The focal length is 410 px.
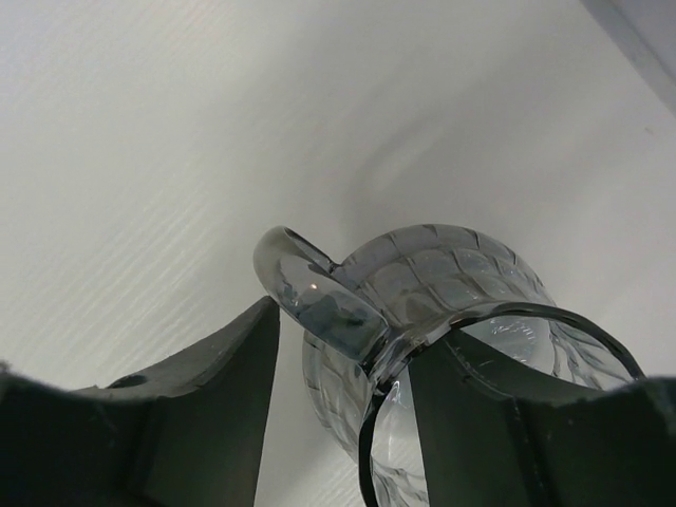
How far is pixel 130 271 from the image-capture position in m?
0.18

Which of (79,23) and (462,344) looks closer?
(462,344)

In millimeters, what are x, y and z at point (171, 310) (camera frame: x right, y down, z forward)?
(-75, 23, 180)

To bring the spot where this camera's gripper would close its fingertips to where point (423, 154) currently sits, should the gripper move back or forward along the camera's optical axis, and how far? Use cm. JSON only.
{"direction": "forward", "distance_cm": 2.7}

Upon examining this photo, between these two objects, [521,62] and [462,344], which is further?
[521,62]

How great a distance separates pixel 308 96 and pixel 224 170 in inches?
1.85

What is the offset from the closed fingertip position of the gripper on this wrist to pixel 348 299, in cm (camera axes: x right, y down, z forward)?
(0.3, -0.5, -3.9)

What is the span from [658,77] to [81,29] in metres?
0.24

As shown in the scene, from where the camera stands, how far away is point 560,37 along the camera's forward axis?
0.567 feet

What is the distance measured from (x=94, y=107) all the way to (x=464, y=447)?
0.18m

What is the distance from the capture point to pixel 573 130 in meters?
0.18

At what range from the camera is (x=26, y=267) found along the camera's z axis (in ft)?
0.58

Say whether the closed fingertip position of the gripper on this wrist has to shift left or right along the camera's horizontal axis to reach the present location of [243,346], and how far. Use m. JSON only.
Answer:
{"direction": "left", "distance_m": 0.022}

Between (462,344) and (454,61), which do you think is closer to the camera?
(462,344)

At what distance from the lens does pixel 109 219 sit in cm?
17.5

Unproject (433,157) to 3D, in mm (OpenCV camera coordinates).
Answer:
(39, -42, 177)

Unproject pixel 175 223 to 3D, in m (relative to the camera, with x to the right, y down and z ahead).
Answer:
(-0.071, -0.014, 0.176)

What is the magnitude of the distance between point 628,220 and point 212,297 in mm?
188

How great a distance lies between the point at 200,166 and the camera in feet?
0.57

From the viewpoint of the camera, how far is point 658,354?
191 millimetres

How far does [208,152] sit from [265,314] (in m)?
0.09

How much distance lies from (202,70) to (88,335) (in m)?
0.12

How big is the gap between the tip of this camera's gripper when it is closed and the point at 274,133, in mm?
78

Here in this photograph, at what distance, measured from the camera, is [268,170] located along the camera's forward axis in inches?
6.89

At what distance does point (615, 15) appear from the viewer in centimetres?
17.3
